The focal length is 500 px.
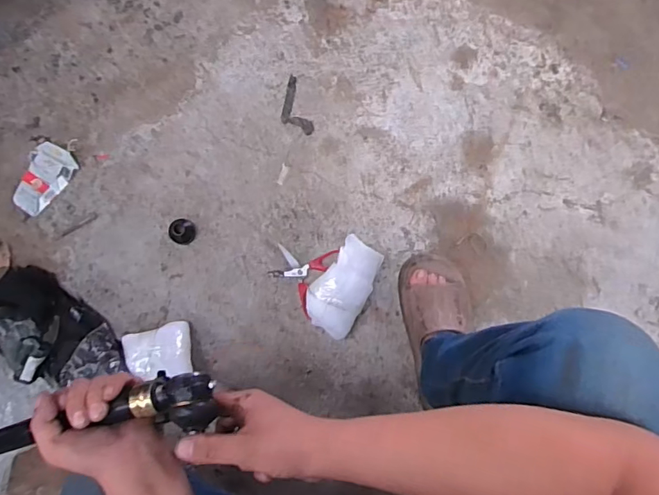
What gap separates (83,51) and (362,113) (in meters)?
0.527

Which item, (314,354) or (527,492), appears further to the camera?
(314,354)

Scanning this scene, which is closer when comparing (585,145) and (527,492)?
(527,492)

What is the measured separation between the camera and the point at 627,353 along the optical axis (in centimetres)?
40.2

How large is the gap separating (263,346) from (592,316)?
530mm

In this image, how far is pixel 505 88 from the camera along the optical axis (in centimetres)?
93.5

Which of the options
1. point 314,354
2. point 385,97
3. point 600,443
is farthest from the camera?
point 385,97

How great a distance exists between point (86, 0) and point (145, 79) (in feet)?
0.635

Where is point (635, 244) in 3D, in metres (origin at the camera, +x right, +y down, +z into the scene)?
(0.534, -0.004, 0.903)

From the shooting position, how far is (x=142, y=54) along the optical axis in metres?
0.911

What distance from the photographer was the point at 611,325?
43.3 centimetres

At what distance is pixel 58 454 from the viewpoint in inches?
16.95

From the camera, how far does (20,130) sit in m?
0.866

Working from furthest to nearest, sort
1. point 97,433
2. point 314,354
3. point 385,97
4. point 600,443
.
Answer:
1. point 385,97
2. point 314,354
3. point 97,433
4. point 600,443

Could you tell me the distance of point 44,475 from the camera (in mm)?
785

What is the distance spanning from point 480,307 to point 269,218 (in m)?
0.393

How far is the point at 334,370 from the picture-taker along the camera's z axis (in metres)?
0.844

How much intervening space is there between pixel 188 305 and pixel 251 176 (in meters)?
0.252

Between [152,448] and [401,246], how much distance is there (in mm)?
557

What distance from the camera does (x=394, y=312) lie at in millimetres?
862

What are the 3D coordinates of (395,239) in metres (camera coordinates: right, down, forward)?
(0.115, -0.013, 0.886)

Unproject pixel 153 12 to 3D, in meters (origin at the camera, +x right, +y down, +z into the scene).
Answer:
(-0.332, -0.441, 0.933)
